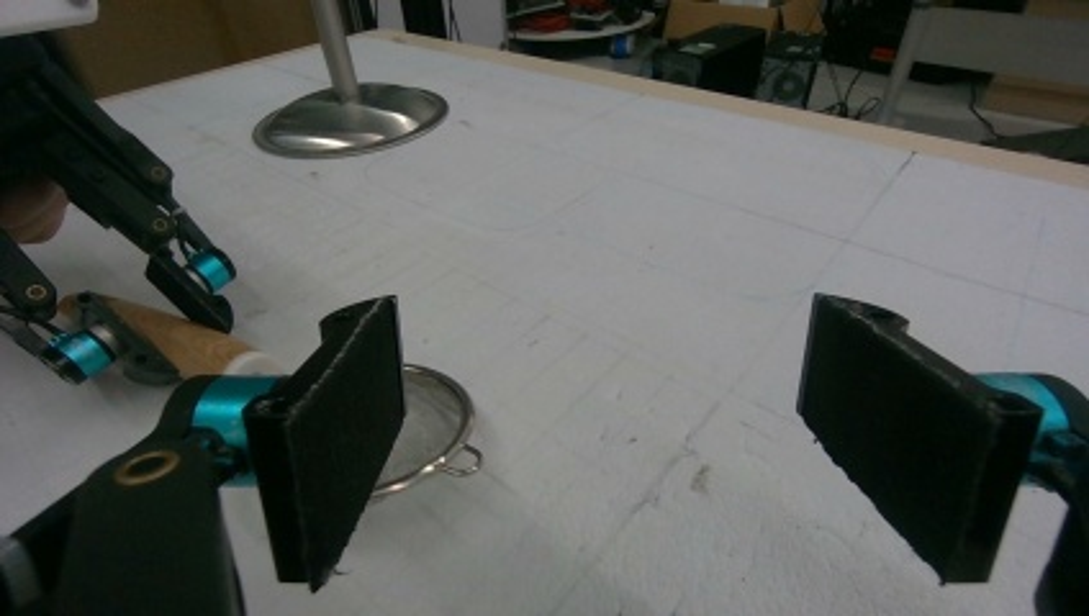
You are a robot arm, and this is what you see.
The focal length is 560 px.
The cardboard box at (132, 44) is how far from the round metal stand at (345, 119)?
approx. 1556 mm
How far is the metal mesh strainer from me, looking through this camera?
approx. 194 mm
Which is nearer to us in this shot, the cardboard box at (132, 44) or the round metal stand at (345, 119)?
the round metal stand
